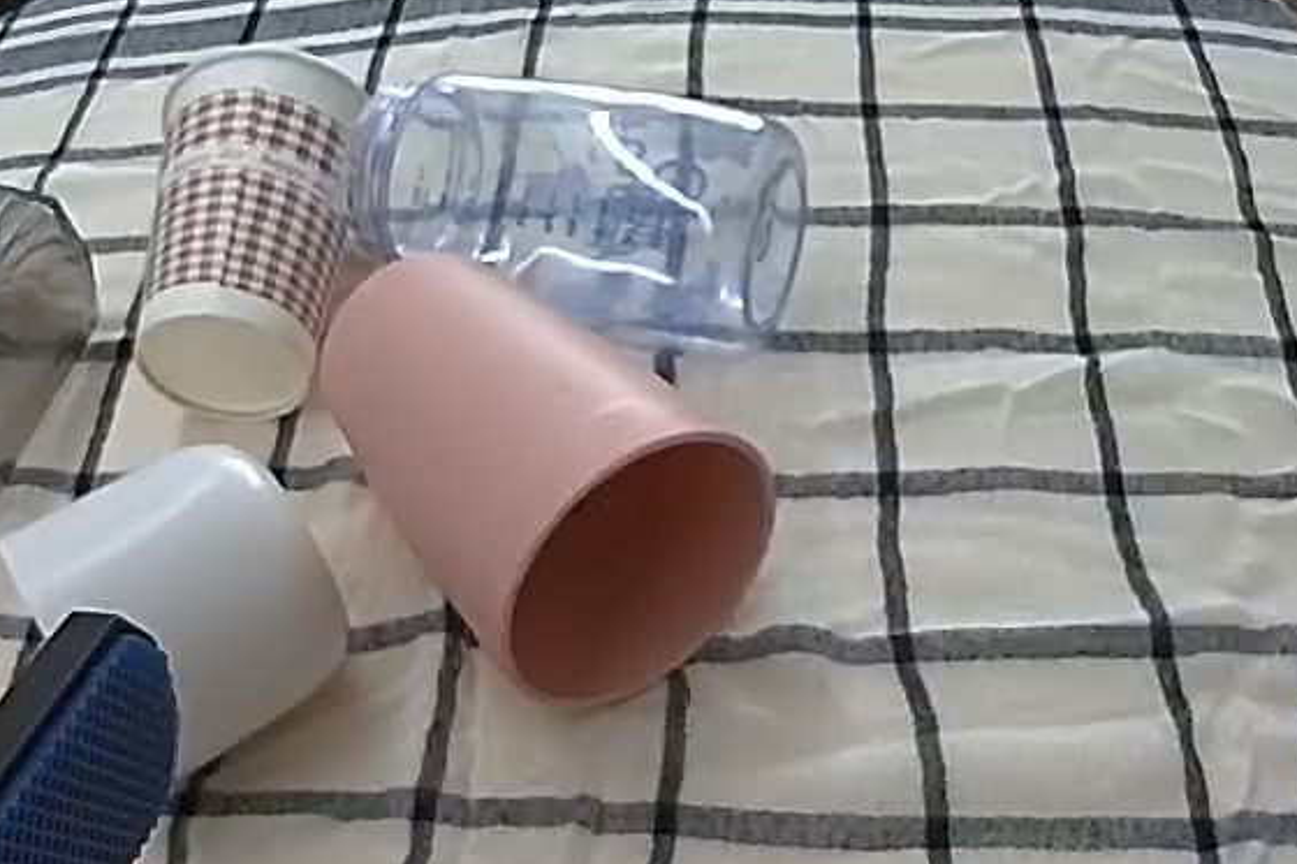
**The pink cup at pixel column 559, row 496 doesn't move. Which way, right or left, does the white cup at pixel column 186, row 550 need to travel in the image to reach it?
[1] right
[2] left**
1

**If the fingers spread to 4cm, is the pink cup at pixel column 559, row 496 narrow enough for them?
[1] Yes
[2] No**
2

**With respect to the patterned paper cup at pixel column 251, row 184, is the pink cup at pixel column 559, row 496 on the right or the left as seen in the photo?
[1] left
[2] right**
2

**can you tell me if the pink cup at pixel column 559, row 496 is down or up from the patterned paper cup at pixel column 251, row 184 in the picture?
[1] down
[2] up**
1

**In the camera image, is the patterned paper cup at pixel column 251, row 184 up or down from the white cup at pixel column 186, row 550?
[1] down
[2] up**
2

